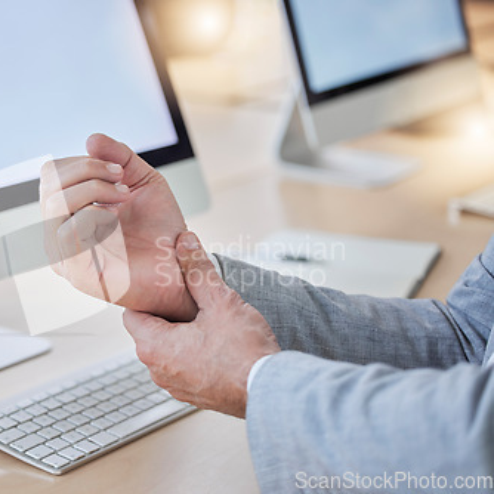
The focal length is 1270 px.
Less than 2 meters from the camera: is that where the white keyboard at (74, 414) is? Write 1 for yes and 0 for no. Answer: 1
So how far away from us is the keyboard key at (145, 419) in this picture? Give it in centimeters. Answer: 112.1 centimeters
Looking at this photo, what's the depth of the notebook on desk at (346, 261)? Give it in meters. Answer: 1.413 meters
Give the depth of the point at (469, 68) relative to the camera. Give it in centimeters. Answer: 184.3 centimeters
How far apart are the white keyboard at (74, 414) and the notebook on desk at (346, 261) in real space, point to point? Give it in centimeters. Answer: 42.9 centimeters
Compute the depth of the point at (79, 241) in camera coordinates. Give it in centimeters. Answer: 109.9 centimeters
